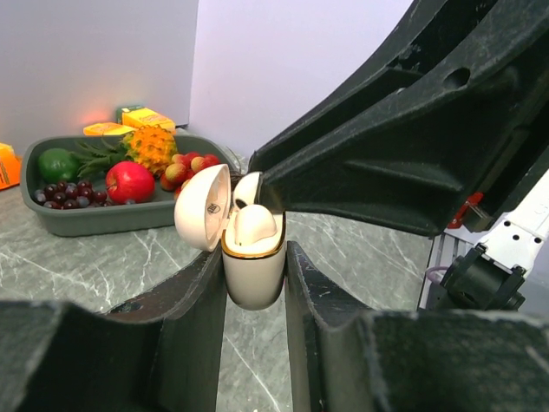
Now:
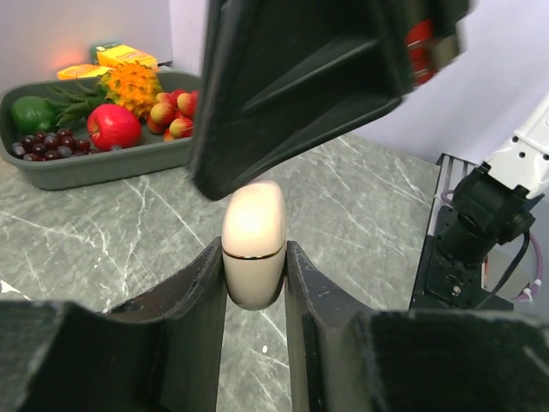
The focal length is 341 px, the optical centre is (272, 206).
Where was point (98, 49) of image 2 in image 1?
[123, 110]
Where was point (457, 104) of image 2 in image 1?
hidden
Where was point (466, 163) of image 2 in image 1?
[457, 240]
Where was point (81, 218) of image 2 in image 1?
[88, 265]
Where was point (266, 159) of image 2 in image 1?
moved
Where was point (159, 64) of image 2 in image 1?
[176, 127]
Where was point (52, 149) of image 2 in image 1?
[71, 198]
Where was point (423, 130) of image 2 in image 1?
hidden
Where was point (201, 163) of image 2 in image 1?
moved
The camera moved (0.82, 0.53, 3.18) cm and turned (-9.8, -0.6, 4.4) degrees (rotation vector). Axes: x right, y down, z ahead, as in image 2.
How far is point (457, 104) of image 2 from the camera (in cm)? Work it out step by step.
In image 1: hidden, so can't triangulate
Estimated depth ≈ 65.0 cm
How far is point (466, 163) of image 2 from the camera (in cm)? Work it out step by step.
In image 1: (457, 240)
Lens distortion: small
With the camera's turn undone = (457, 240) rotated by (9.8, 0.6, -4.4) degrees = (462, 167)
Parallax in x = 462 − 466 = -4 px, too small to triangulate
Estimated depth ≈ 70.6 cm
